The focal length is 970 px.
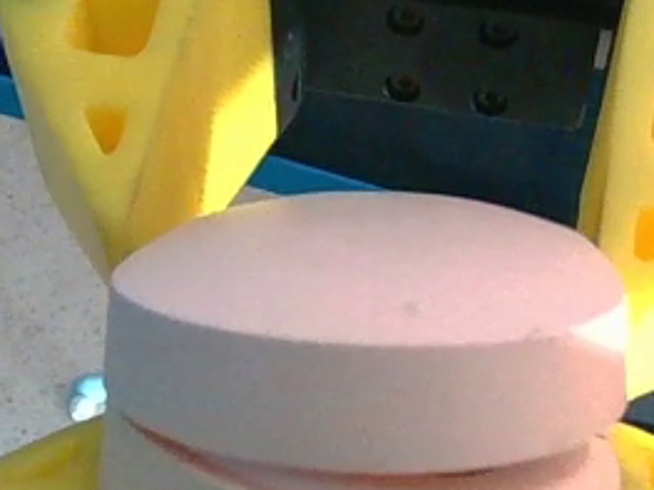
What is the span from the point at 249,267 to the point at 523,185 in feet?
2.276

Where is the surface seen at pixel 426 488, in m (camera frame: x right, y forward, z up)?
(0.007, 0.066, -0.016)

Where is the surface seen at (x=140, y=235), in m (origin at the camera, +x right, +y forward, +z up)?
(-0.020, 0.104, 0.001)

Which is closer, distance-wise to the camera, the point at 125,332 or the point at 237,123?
the point at 125,332

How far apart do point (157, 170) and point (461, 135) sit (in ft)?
2.111

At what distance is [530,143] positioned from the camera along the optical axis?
0.729 meters

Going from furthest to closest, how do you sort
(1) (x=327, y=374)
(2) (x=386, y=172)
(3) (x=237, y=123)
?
(2) (x=386, y=172) → (3) (x=237, y=123) → (1) (x=327, y=374)

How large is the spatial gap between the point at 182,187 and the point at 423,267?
0.156 feet

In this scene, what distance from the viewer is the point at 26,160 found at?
0.662 meters

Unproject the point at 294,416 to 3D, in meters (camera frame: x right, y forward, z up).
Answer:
(-0.002, 0.063, -0.011)

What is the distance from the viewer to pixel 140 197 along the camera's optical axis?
0.103 metres

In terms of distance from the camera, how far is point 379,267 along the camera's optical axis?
76 mm

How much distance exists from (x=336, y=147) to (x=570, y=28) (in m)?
0.605

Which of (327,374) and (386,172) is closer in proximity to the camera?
(327,374)

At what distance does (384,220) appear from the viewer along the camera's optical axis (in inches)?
3.48

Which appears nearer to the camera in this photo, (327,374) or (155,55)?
(327,374)

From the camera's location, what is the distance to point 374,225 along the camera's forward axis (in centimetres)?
8.7

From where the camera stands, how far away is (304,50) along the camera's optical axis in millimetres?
169

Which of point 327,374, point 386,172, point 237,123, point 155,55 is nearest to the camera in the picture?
point 327,374

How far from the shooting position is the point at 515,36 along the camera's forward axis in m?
0.157

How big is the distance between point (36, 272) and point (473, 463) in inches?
21.18

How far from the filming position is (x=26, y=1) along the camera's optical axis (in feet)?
0.367

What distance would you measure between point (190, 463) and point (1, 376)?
0.463 metres
